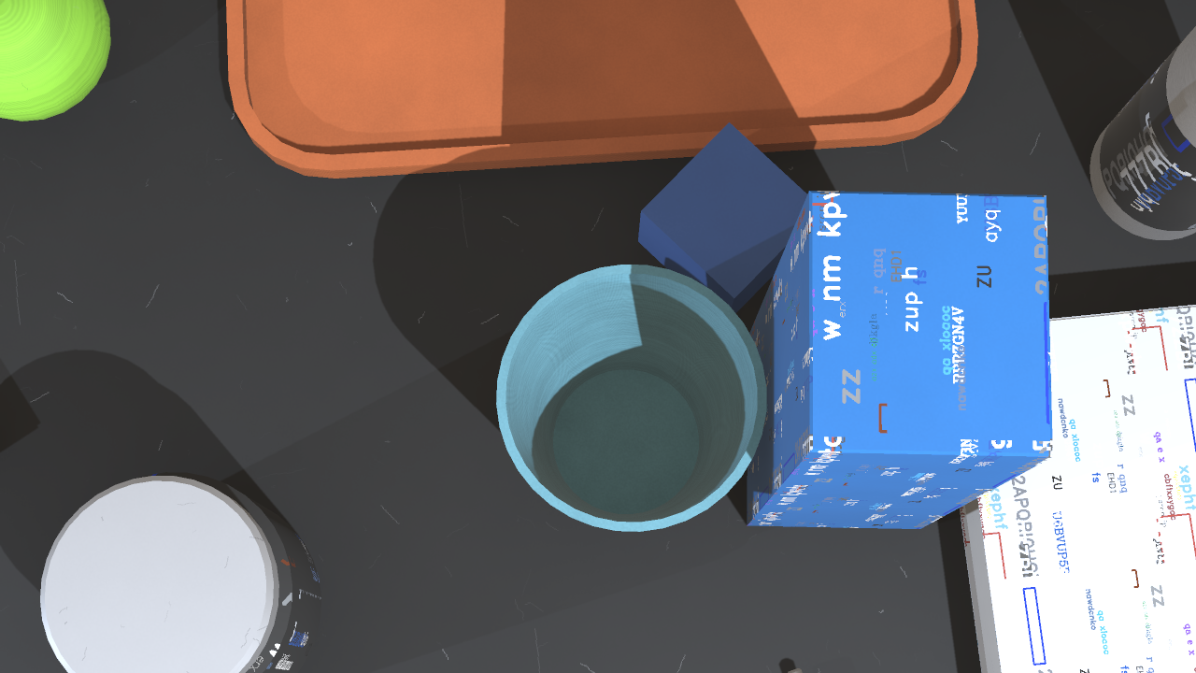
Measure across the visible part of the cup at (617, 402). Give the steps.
True size ≈ 8.6 cm
Edge pixels: (504, 440), (759, 355)
Size in the image = √((759 − 504)² + (440 − 355)²) = 269 px
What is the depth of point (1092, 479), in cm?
68.6
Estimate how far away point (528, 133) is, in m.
0.743
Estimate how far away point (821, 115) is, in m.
0.745
